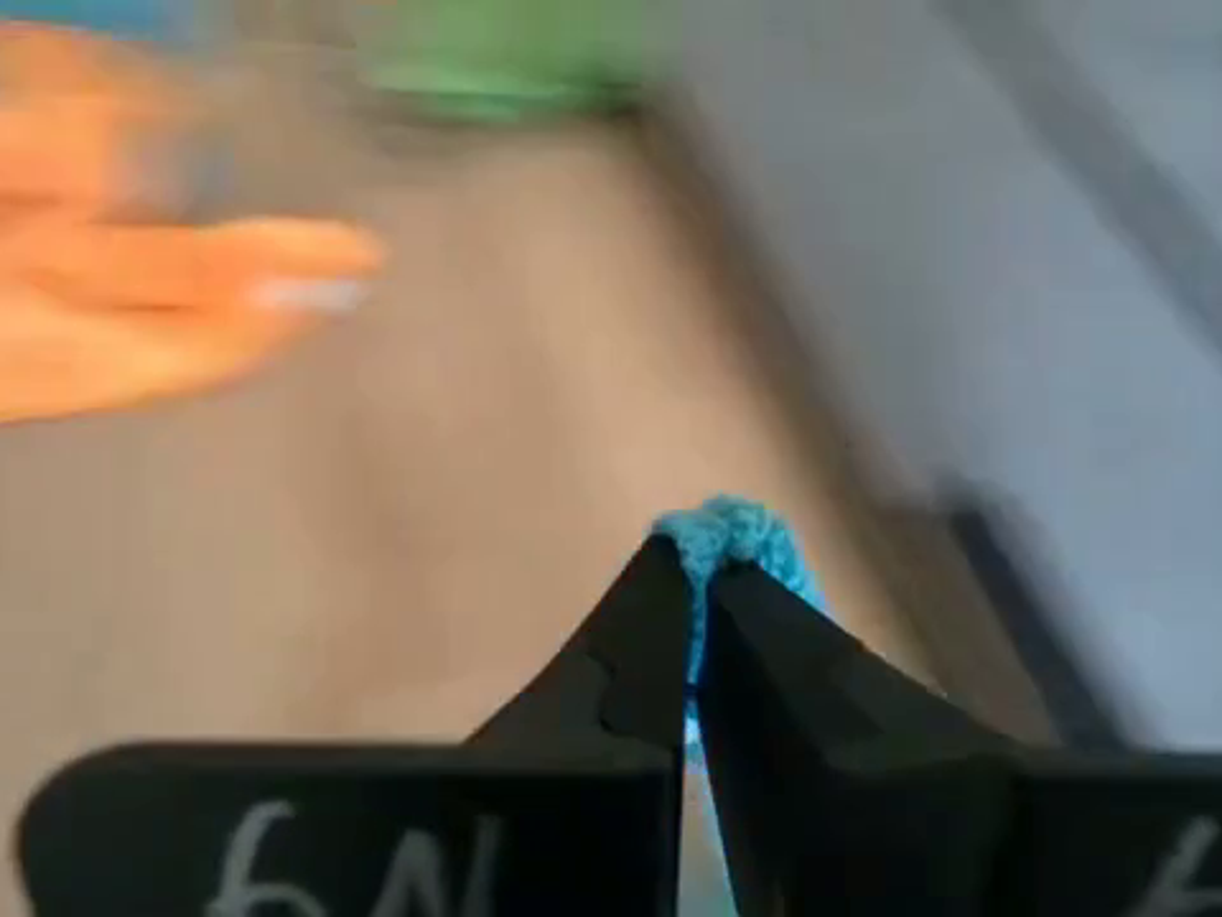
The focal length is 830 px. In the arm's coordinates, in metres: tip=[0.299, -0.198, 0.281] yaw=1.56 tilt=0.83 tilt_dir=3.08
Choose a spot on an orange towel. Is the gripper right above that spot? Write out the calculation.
Orange towel: at (31, 309)
Where the gripper would land: (578, 789)
Gap right in the picture ≈ -0.285 m
Gap up in the picture ≈ 0.221 m
Picture right, in the arm's axes = (cos(yaw), sin(yaw)) = (cos(1.56), sin(1.56)) = (0.011, 1.000)
Picture up, in the arm's axes = (-sin(yaw), cos(yaw)) = (-1.000, 0.011)
Move = gap right · picture right + gap up · picture up = -0.285 · (0.011, 1.000) + 0.221 · (-1.000, 0.011) = (-0.224, -0.283) m
Goal = tip + move = (0.299, -0.198) + (-0.224, -0.283) = (0.075, -0.481) m
Length of the move = √((-0.224)² + (-0.283)²) = 0.361 m
Lined up (within 0.02 m)? 0.361 ≥ 0.02, so no
